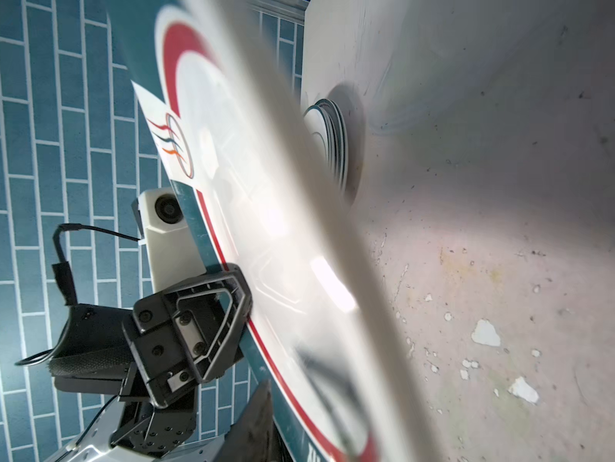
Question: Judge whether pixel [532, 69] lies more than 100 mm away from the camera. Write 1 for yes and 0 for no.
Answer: 1

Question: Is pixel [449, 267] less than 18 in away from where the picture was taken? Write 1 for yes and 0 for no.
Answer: 1

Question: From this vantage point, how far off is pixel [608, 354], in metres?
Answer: Approximately 0.123 m

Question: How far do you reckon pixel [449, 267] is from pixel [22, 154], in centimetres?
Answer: Approximately 73.3 cm

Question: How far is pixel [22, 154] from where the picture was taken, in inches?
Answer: Approximately 19.7 in

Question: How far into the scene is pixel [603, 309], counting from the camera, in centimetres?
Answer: Approximately 12.6 cm

